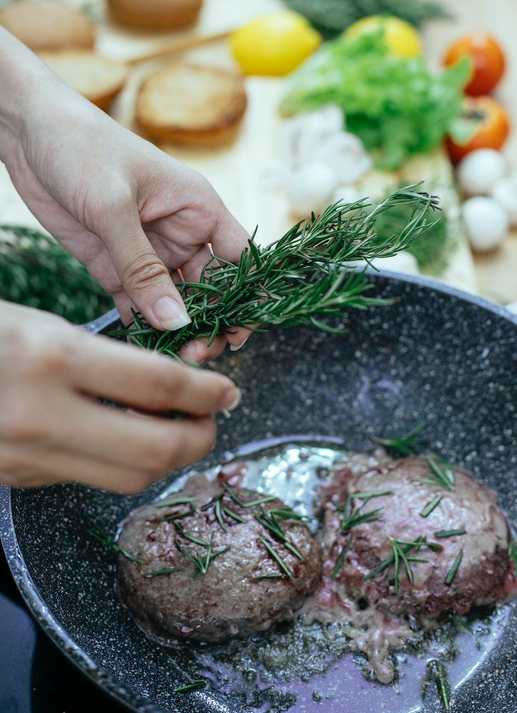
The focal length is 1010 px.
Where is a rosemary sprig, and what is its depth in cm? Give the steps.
Position in the image: (292, 277)
Endpoints: (133, 342), (435, 205)
Size in the image = sqrt((435 - 133)^2 + (342 - 205)^2) = 332 px
Physical size: about 17.5 cm
Depth = focal length * physical size / size in the image = 1010 * 17.5 / 332 = 53.2 cm
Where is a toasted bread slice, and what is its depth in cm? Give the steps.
Position in the image: (191, 105)
Endpoints: (137, 103), (245, 105)
Size in the image = sqrt((245 - 137)^2 + (105 - 103)^2) = 108 px
Physical size: about 8.7 cm
Depth = focal length * physical size / size in the image = 1010 * 8.7 / 108 = 81.4 cm
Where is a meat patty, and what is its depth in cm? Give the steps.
Position in the image: (216, 563)
Endpoints: (118, 569), (320, 558)
Size in the image = sqrt((320 - 118)^2 + (569 - 558)^2) = 202 px
Physical size: about 11.2 cm
Depth = focal length * physical size / size in the image = 1010 * 11.2 / 202 = 56.0 cm
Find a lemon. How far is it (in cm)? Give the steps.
Position in the image: (274, 43)
Endpoints: (233, 54), (318, 32)
Size in the image = sqrt((318 - 233)^2 + (54 - 32)^2) = 88 px
Physical size: about 7.6 cm
Depth = focal length * physical size / size in the image = 1010 * 7.6 / 88 = 87.2 cm
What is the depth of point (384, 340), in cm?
63.7
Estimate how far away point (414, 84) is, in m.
0.812
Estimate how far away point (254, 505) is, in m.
0.576
